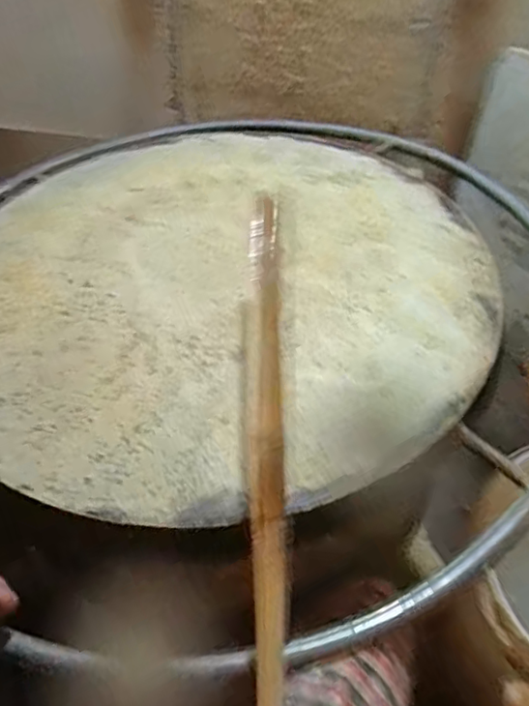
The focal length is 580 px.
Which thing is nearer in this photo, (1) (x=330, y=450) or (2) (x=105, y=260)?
(1) (x=330, y=450)

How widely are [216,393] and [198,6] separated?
0.739m

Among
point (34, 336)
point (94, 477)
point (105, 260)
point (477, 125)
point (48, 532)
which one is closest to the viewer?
point (94, 477)

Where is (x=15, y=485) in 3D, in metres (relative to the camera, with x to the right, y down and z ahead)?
(-0.211, 0.111, 0.498)

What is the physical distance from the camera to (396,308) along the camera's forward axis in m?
0.623

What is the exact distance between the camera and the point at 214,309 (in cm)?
63.5

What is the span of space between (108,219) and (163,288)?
16.3 centimetres

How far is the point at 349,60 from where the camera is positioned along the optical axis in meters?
0.978

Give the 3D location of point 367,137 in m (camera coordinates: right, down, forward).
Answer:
(0.165, -0.347, 0.927)

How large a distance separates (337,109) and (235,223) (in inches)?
17.73

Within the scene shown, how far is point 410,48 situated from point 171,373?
2.377 feet

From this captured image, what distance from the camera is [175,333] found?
606mm

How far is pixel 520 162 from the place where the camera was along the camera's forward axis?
3.003 feet

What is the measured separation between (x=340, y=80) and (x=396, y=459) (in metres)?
0.757

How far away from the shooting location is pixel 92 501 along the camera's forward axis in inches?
19.05

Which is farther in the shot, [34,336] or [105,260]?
[105,260]

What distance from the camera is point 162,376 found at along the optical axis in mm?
568

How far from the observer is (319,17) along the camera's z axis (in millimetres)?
943

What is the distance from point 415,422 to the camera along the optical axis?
1.720 feet

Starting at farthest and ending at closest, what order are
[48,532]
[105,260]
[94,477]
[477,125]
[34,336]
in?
[477,125], [48,532], [105,260], [34,336], [94,477]

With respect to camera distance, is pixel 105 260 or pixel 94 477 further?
pixel 105 260

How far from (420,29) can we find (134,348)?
71.6 centimetres

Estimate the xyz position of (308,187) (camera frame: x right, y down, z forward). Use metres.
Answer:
(0.059, -0.223, 0.771)
